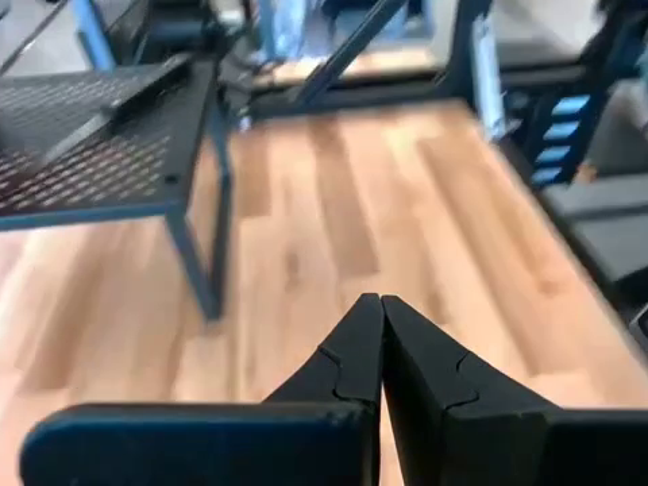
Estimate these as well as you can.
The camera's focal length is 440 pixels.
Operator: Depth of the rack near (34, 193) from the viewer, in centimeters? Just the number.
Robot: 29.7
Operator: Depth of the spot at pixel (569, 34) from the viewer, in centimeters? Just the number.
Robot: 276.6
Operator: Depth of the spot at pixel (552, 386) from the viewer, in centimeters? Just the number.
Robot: 31.7
